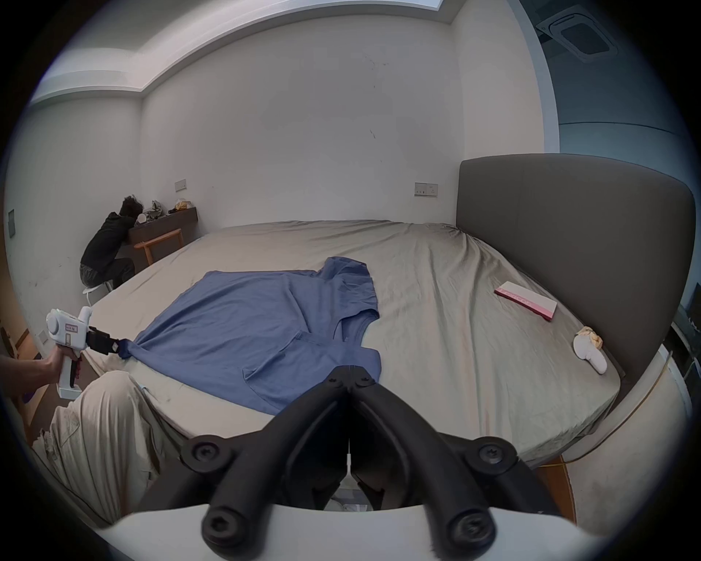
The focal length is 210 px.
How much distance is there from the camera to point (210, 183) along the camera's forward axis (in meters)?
1.407

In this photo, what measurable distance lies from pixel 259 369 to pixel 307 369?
89 mm

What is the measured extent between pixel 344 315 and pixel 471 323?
12.21 inches

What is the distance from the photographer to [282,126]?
1203 mm

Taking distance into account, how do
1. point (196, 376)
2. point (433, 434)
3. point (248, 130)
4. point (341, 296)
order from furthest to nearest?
1. point (248, 130)
2. point (341, 296)
3. point (196, 376)
4. point (433, 434)

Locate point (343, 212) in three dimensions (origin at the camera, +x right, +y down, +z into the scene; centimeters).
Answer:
(-5.5, -51.1, 148.6)

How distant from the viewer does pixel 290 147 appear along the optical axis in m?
1.279

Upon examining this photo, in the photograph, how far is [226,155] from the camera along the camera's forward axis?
1.300m

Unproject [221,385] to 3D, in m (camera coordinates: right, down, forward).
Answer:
(-0.232, 0.187, 0.294)

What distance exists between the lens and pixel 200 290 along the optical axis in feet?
1.983

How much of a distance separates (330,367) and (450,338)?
26.1 cm

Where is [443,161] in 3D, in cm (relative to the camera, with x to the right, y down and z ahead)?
(66.9, -86.6, 124.8)

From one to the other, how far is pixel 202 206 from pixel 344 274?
1.724m

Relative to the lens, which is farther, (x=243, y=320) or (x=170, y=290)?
(x=170, y=290)

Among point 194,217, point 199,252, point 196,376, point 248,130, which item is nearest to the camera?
point 196,376

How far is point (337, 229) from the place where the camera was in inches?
48.72

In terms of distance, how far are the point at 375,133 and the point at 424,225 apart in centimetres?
75.0

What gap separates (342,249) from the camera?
91.5cm

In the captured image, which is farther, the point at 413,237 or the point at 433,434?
the point at 413,237

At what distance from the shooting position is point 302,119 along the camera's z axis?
1.178 m

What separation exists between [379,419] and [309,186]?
5.158 feet

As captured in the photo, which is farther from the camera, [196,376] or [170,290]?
[170,290]

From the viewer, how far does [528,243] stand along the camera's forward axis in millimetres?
623
